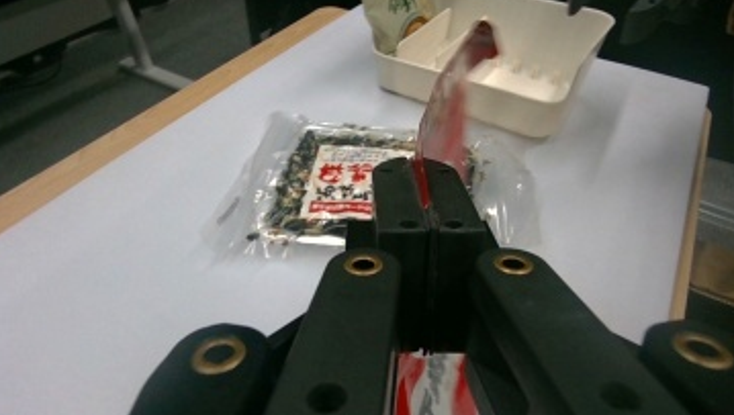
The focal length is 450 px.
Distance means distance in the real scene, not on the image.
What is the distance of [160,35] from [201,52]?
0.971 ft

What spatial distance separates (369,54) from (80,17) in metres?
1.56

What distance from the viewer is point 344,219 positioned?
1.202 feet

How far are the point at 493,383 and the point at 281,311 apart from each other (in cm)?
27.0

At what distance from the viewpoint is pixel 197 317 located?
1.070 ft

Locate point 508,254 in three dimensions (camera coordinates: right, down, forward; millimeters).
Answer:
(25, 8, 79)

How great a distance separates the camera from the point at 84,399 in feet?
0.94

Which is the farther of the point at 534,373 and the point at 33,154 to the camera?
the point at 33,154

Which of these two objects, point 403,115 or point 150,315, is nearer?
point 150,315

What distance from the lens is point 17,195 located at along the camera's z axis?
444 mm

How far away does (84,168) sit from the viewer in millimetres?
470

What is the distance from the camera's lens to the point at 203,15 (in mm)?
2323

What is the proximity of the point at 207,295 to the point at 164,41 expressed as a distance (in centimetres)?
213.6

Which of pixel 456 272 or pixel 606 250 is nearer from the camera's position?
pixel 456 272

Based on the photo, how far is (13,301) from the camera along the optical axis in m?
0.34

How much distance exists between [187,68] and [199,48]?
186 mm

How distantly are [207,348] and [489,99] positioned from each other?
1.452ft

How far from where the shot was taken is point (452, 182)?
0.10m

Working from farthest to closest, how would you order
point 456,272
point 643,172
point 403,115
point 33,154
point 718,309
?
point 33,154, point 403,115, point 643,172, point 718,309, point 456,272

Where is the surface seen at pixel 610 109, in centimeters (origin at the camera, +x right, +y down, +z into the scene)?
(28.2, -11.4, 50.5)

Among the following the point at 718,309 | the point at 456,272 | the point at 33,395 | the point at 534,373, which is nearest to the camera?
the point at 534,373

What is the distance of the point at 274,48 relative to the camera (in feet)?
2.16

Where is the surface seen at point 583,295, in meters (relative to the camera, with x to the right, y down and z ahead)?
(0.166, 0.067, 0.332)
